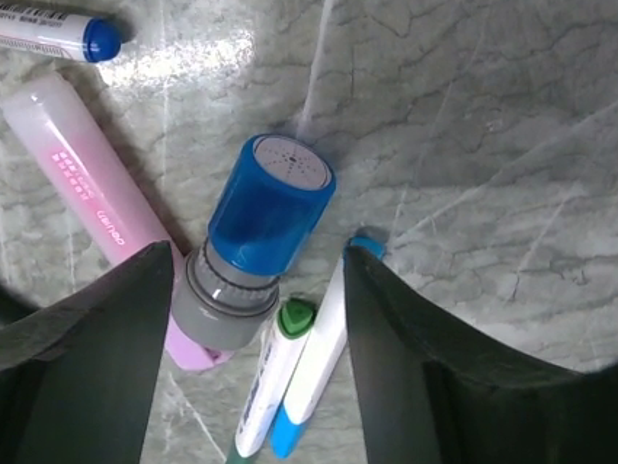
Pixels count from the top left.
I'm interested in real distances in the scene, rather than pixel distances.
- distance from the point at (83, 255) to the point at (380, 309): 0.143 m.
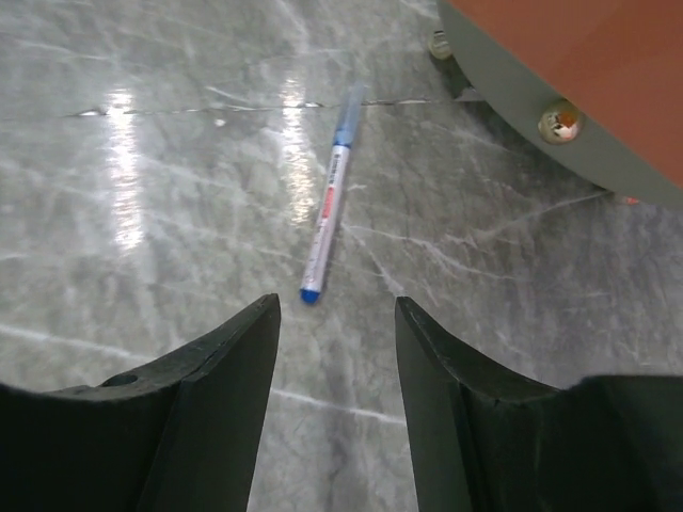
- distance from the point at (650, 139) to the point at (238, 47): 0.233 m.
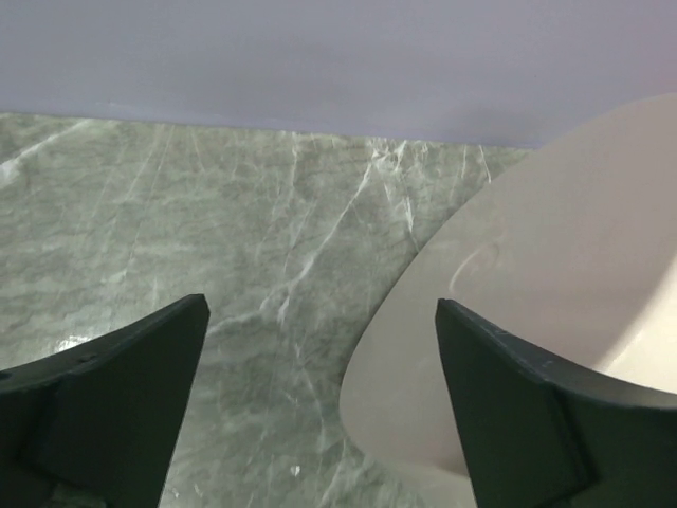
- distance from the point at (122, 300) to the point at (92, 186): 0.086 m.
